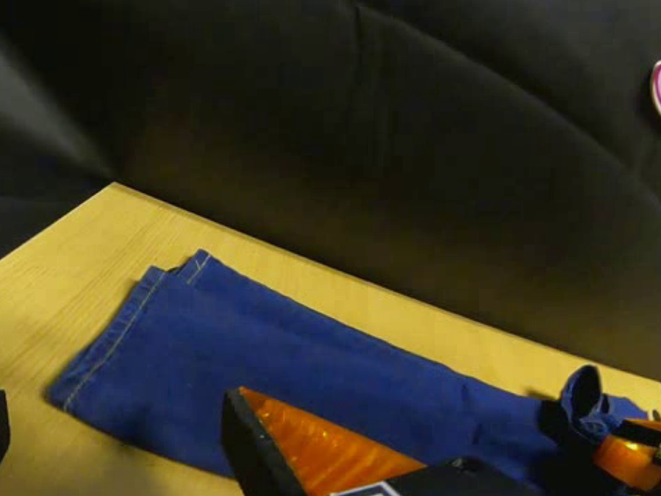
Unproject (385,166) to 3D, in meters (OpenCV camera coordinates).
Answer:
(0.051, -0.077, 0.385)

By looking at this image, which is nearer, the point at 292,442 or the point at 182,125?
the point at 292,442

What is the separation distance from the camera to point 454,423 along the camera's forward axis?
0.339 meters

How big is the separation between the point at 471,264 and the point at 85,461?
1.325ft

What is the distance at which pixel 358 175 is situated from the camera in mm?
396

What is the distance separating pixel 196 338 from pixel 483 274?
322 millimetres

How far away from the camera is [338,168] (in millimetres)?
392

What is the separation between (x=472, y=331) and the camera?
20.52 inches

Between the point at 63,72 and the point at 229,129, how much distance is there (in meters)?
0.165

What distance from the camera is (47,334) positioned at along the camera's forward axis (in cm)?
23.4

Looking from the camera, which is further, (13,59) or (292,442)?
(13,59)

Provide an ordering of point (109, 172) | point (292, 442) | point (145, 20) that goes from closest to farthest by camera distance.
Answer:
1. point (292, 442)
2. point (145, 20)
3. point (109, 172)

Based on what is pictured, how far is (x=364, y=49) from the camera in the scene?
30.5 cm

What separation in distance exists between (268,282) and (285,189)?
0.100 m

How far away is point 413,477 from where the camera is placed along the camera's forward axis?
0.094 m

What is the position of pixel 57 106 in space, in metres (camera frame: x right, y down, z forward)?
(-0.249, -0.154, 0.339)

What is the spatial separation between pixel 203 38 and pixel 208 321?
0.810 ft

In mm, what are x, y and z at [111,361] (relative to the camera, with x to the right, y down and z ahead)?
(-125, 82, 238)

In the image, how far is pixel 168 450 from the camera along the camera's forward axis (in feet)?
0.690

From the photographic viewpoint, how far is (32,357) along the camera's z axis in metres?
0.213

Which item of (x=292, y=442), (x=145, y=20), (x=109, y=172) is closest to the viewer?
(x=292, y=442)

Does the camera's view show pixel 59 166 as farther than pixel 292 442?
Yes

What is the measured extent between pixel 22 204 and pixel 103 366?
0.882ft
